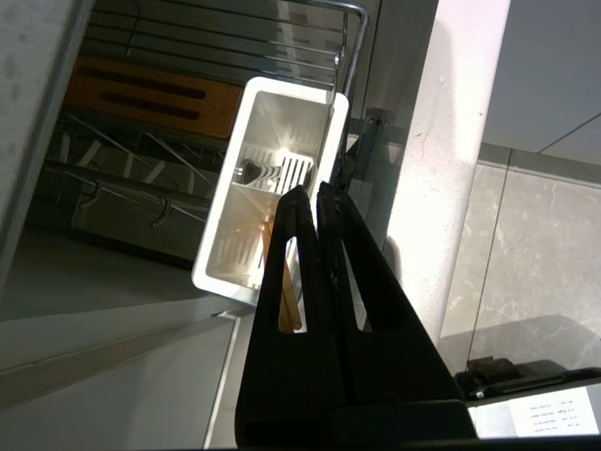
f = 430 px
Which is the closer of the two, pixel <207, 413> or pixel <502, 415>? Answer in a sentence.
Of pixel <207, 413> and pixel <502, 415>, the one in front from the camera's view is pixel <207, 413>.
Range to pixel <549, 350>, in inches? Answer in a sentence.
Seen from the camera, pixel <549, 350> lies at a depth of 31.9 inches.
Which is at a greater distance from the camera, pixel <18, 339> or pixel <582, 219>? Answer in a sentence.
From the camera's viewpoint, the farther of pixel <18, 339> and pixel <582, 219> is pixel <582, 219>.
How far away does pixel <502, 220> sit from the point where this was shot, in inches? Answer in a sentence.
Looking through the camera, pixel <502, 220> is about 32.2 inches away.
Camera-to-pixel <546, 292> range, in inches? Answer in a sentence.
From the viewpoint of this photo, pixel <546, 292> is 31.9 inches away.
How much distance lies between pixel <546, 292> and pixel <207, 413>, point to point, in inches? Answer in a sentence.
The vector from pixel <546, 292> to pixel <207, 413> has a length of 26.6 inches.
